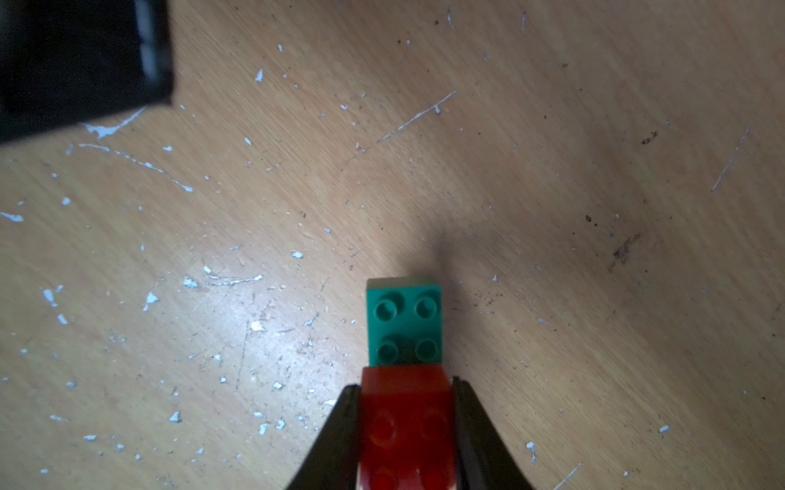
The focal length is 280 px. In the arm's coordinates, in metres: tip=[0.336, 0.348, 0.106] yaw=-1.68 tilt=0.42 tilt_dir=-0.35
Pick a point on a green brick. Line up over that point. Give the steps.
Green brick: at (402, 321)
Going straight down, the gripper lands at: (396, 400)
Error right in the picture ≈ 0.005 m
Error up in the picture ≈ 0.021 m
Picture right, in the arm's axes = (cos(yaw), sin(yaw)) = (cos(-1.68), sin(-1.68)) = (-0.109, -0.994)
Picture up, in the arm's axes = (-sin(yaw), cos(yaw)) = (0.994, -0.109)
Move = error right × picture right + error up × picture up = 0.005 × (-0.109, -0.994) + 0.021 × (0.994, -0.109) = (0.020, -0.007) m
Goal = tip + move = (0.336, 0.348) + (0.020, -0.007) = (0.356, 0.341) m
Distance to move = √(0.020² + (-0.007)²) = 0.021 m
Lined up to begin with (within 0.02 m)? 0.021 ≥ 0.02, so no
